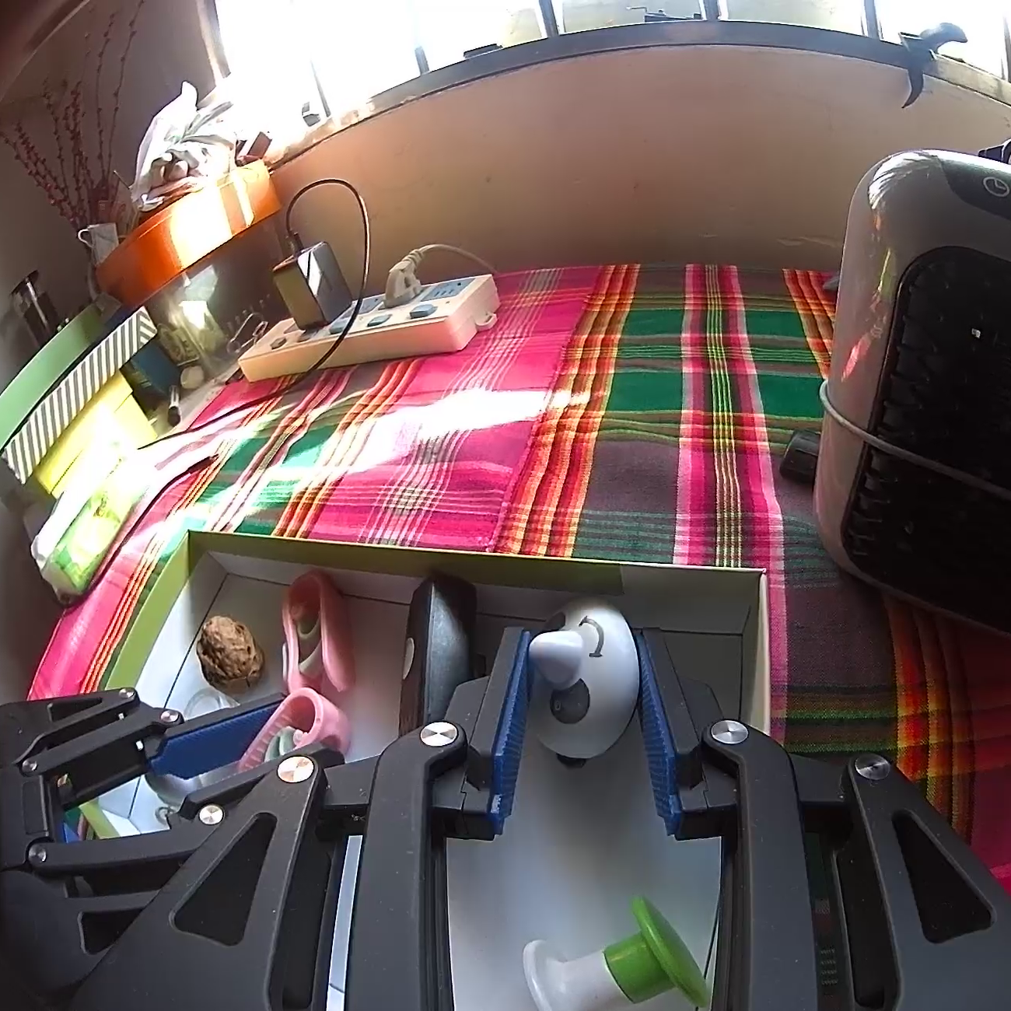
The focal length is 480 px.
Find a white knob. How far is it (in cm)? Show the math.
Location: (557, 654)
Opposite edges: (557, 631), (557, 689)
Size in the image = 689 − 631 = 58 px
Real size ≈ 1.4 cm
Depth = focal length × real size ÷ size in the image = 480 × 1.4 ÷ 58 = 11.6 cm
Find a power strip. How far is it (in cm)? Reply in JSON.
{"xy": [440, 321], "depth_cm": 28.0}
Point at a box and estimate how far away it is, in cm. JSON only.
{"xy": [582, 844], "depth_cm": 10.6}
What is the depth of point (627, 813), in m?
0.110
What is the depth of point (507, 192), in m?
0.378
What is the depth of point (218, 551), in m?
0.177
